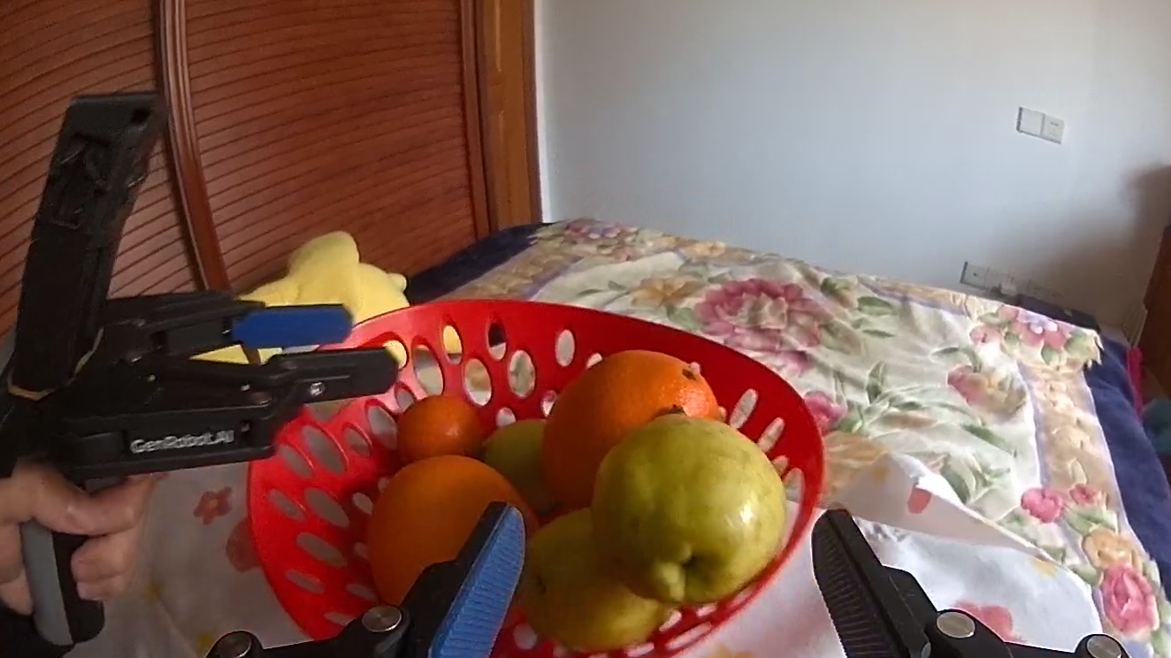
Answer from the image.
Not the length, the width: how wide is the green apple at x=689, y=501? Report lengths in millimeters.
53
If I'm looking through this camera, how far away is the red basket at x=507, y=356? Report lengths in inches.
12.2
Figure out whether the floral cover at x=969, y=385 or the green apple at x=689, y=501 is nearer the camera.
green apple
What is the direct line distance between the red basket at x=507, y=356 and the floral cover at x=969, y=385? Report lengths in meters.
0.849
